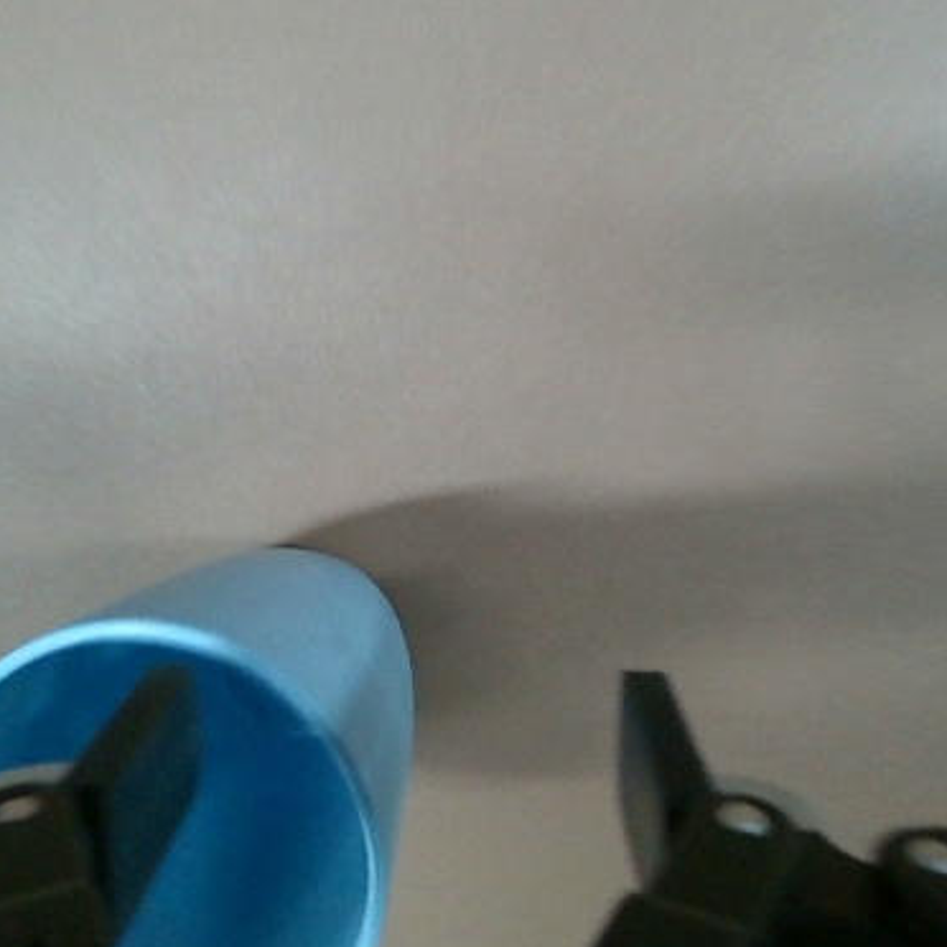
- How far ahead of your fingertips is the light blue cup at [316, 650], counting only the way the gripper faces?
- 1.1 cm
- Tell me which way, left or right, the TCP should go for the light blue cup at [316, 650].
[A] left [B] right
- A
